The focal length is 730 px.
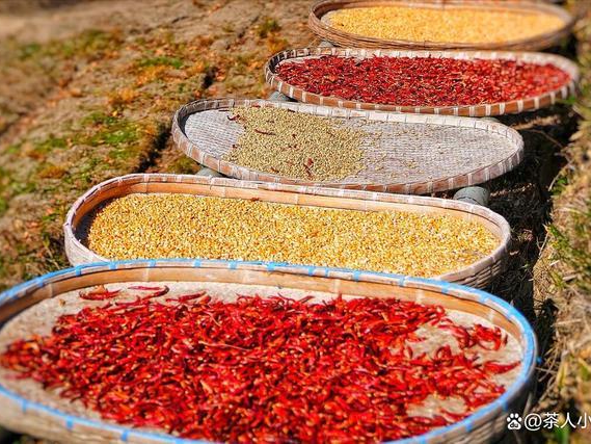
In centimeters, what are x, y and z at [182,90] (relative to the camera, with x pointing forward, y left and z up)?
(743, 115, 133)

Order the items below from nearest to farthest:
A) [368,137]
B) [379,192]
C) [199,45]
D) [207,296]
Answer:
[207,296] < [379,192] < [368,137] < [199,45]

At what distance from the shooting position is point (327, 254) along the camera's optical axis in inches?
165

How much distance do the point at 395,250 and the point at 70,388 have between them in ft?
6.41

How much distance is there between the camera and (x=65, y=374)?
321cm

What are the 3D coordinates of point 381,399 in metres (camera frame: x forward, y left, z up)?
(3.10, -0.36, -0.75)

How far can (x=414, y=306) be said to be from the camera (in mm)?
3653

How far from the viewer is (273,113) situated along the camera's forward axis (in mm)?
5765

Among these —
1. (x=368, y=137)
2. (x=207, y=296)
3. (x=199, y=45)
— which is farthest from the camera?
(x=199, y=45)

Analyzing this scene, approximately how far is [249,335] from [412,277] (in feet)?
2.87

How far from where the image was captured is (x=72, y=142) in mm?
6471

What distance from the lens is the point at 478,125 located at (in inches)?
221

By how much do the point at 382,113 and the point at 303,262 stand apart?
6.83 feet

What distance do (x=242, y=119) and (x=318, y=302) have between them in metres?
2.36

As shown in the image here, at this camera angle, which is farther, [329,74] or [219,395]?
[329,74]

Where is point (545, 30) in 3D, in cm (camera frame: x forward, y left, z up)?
(749, -256, 195)

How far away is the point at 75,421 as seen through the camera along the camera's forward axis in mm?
2820

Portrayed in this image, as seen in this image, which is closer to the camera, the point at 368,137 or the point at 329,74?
the point at 368,137

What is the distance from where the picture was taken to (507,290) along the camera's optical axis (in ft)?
15.1

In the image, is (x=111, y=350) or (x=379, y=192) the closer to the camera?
(x=111, y=350)

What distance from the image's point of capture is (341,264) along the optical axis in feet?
13.4

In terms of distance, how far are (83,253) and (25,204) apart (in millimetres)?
1817

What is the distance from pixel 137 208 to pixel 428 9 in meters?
4.96
